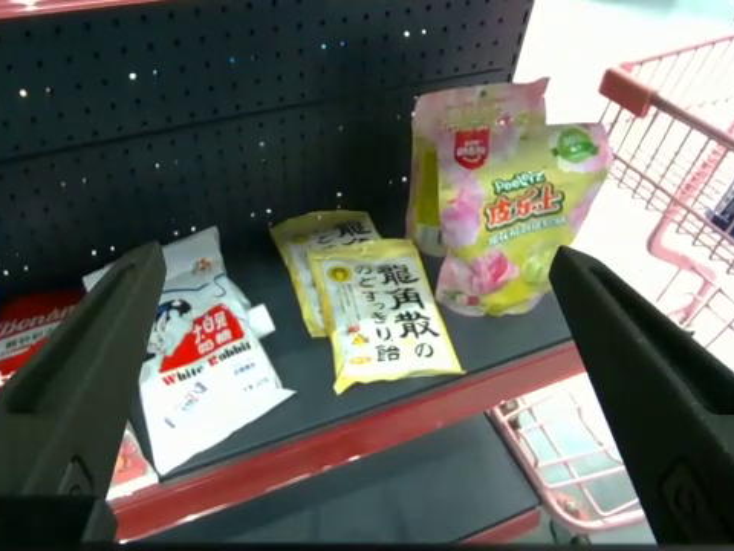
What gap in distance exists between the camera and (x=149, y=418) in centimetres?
43.5

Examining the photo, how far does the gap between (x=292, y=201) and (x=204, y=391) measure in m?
0.280

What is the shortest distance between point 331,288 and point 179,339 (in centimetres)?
16.9

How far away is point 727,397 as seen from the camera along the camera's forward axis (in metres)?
0.090

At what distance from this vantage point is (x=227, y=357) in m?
0.470

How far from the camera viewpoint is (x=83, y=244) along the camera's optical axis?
0.549 meters

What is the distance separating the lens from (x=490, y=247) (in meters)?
0.524

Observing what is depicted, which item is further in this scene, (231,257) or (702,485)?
(231,257)

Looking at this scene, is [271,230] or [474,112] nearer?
[474,112]

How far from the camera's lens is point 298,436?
45.8 cm

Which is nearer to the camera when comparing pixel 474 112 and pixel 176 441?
pixel 176 441

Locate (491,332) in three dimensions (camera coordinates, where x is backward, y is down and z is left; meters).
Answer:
(-0.559, 0.063, -0.134)

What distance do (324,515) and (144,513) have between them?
42.2cm

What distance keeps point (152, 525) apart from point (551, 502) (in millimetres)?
649

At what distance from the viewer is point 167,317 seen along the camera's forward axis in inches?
18.84

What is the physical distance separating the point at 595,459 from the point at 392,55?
76.8cm

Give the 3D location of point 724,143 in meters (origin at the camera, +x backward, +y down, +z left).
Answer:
(-0.472, -0.117, -0.313)

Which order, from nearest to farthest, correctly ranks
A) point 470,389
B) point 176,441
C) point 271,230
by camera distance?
point 176,441
point 470,389
point 271,230

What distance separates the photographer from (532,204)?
513 mm

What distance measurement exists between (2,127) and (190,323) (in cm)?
25.6

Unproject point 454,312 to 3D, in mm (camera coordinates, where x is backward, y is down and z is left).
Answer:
(-577, 43, -97)

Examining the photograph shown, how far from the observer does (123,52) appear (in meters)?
0.455

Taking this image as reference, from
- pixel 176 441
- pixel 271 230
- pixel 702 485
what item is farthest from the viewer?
pixel 271 230
